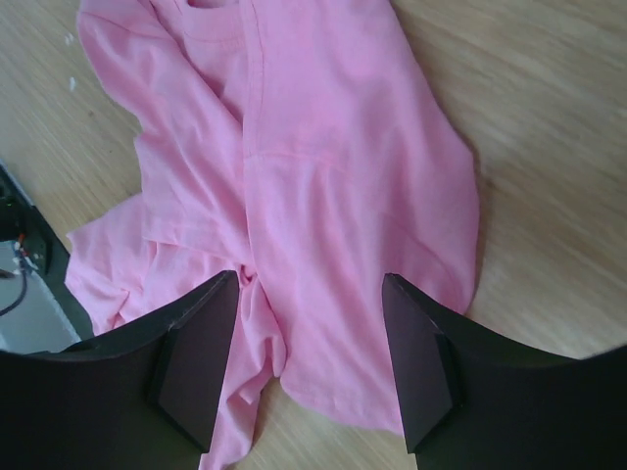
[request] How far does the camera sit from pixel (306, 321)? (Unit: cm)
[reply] approximately 25.1 cm
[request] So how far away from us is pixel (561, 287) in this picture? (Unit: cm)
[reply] approximately 16.6 cm
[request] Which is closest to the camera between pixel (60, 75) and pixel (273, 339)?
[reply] pixel (273, 339)
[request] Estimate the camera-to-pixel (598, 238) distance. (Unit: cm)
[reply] approximately 15.5 cm
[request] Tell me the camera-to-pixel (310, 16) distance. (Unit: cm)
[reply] approximately 19.5 cm
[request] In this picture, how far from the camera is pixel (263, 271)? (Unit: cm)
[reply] approximately 25.0 cm
